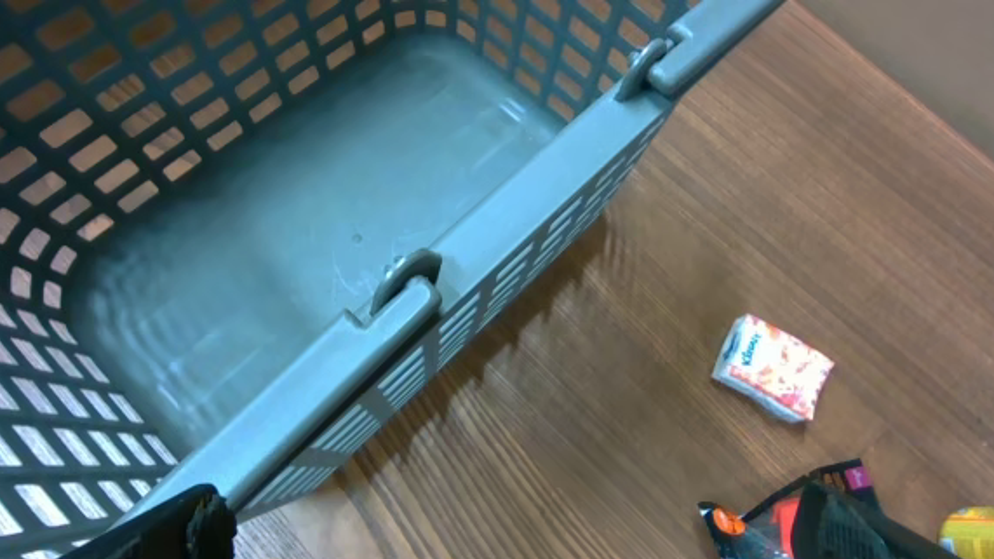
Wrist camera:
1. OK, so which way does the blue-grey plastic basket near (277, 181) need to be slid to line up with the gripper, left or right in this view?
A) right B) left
A
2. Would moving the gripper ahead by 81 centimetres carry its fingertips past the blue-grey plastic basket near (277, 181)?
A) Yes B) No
A
